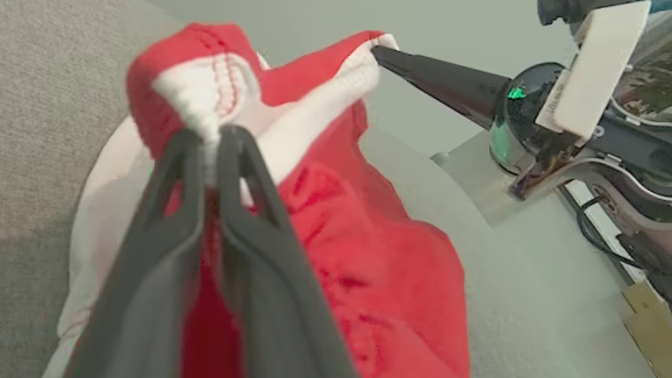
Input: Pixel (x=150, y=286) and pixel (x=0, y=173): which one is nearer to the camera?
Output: pixel (x=150, y=286)
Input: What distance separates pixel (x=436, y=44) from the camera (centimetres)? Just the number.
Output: 100.4
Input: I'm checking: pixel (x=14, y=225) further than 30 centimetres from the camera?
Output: no
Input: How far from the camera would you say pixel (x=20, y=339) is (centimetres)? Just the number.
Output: 14.5
